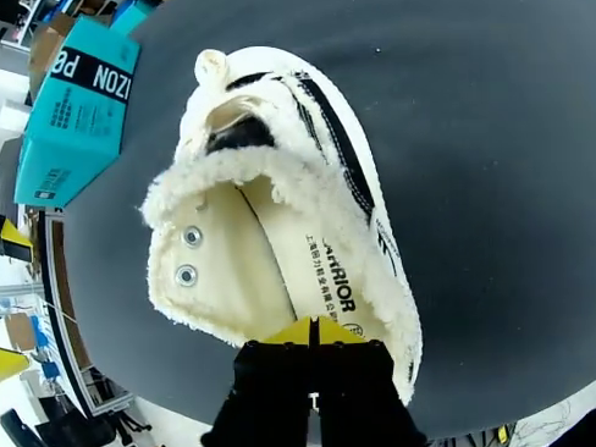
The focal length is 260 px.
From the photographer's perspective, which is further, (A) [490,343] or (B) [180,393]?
(B) [180,393]

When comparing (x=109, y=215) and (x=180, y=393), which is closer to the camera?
(x=180, y=393)

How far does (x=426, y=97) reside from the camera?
0.15m

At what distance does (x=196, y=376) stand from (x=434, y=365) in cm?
23.0

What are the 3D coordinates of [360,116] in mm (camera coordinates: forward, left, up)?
(166, -44, 75)

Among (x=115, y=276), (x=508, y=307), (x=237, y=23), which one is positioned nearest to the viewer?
(x=508, y=307)

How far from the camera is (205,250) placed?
118mm

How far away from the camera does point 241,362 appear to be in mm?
72

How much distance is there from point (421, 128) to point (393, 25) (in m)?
0.10

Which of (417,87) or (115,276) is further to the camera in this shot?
(115,276)

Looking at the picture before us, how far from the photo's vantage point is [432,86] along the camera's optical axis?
0.475 ft

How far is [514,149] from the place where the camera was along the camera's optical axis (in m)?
0.12

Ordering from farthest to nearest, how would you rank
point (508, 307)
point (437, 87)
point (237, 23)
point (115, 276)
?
point (115, 276), point (237, 23), point (437, 87), point (508, 307)

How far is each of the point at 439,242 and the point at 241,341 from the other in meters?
0.13

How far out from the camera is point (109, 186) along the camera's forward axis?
0.30 meters

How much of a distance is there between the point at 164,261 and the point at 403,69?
0.20 meters

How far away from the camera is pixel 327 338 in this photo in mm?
90

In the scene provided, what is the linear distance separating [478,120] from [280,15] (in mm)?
209

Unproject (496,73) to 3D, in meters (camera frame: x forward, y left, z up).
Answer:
(0.123, -0.147, 0.111)

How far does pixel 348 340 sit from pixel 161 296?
7.9 cm

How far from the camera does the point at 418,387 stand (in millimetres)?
144

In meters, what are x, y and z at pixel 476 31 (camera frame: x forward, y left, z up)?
(0.126, -0.144, 0.157)

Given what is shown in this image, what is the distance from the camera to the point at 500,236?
0.13 metres
